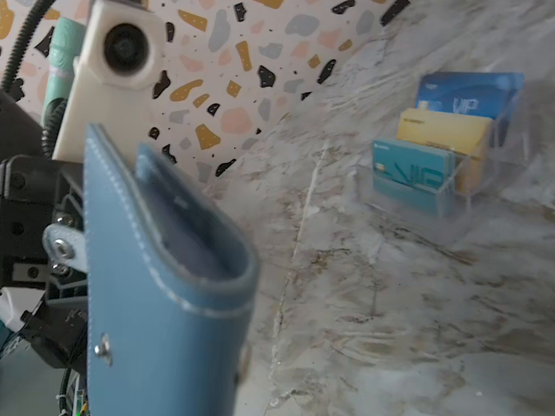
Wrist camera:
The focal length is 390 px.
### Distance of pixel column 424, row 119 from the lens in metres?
0.418

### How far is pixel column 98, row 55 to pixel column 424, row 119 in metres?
0.331

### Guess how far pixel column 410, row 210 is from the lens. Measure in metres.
0.419

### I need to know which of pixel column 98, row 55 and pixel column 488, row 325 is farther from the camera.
pixel column 488, row 325

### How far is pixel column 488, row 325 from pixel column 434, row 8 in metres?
0.507

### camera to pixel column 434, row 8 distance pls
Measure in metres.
0.675

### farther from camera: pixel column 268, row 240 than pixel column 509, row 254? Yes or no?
yes

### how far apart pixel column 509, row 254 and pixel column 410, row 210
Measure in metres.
0.089

